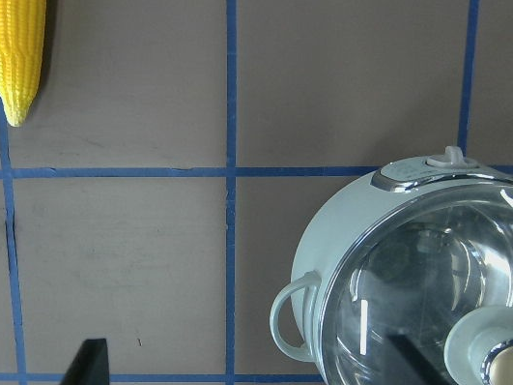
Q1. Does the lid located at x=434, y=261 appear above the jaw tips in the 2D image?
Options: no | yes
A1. yes

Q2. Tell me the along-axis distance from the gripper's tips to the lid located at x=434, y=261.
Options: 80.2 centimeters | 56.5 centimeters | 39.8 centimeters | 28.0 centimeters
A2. 28.0 centimeters

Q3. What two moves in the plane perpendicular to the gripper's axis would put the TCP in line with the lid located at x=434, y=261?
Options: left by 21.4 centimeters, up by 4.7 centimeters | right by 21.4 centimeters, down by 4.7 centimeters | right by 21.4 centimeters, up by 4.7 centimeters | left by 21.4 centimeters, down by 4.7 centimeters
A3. right by 21.4 centimeters, down by 4.7 centimeters

